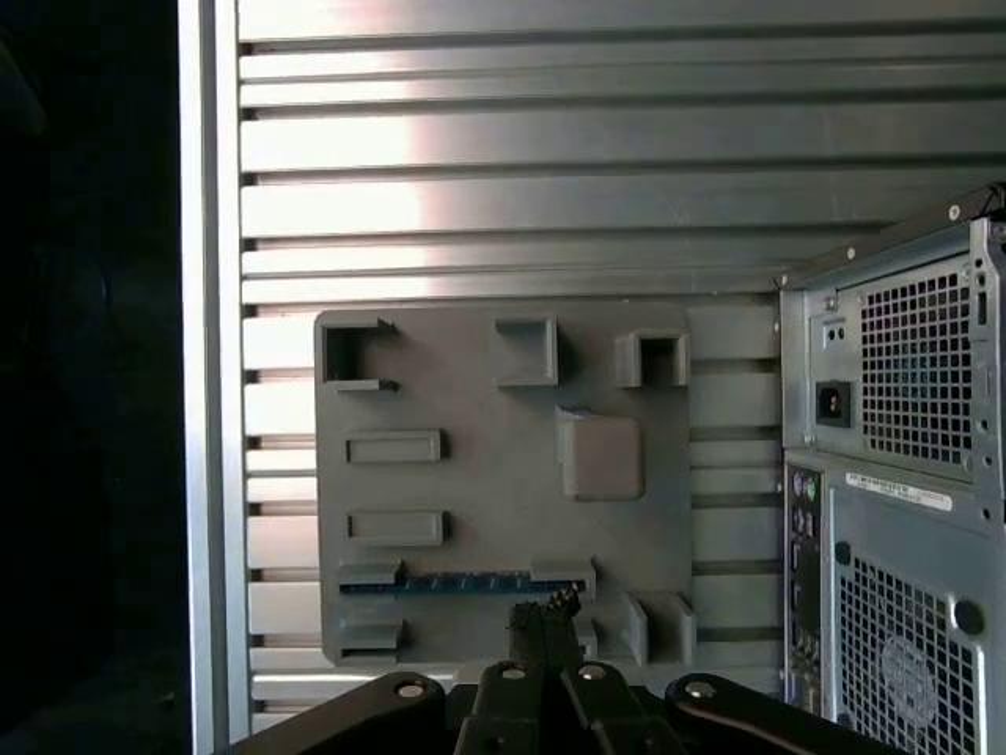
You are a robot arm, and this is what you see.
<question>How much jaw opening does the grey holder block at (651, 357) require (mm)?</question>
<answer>It's about 41 millimetres across.</answer>
